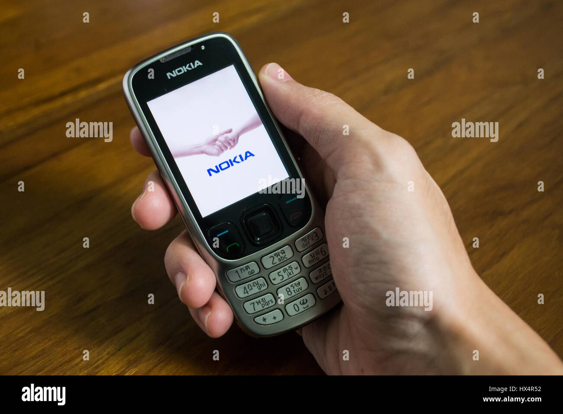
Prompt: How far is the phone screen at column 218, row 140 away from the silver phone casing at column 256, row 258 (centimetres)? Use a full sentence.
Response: The silver phone casing at column 256, row 258 lies at a distance from the phone screen at column 218, row 140 of about 4.3 centimetres.

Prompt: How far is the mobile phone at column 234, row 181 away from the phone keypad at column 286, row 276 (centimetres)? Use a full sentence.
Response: The phone keypad at column 286, row 276 lies at a distance from the mobile phone at column 234, row 181 of about 3.8 centimetres.

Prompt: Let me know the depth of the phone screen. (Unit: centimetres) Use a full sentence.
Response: The phone screen lies at roughly 27.5 centimetres from the camera.

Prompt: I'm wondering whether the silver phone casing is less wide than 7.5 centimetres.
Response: yes

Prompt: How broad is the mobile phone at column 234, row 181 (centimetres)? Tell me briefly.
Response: The mobile phone at column 234, row 181 measures 4.7 centimetres across.

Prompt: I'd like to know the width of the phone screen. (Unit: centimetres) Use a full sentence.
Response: Side to side, the width of the phone screen is about 3.3 centimetres.

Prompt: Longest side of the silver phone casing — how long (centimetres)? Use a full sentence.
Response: Lengthwise, the silver phone casing comes in at around 10.6 centimetres.

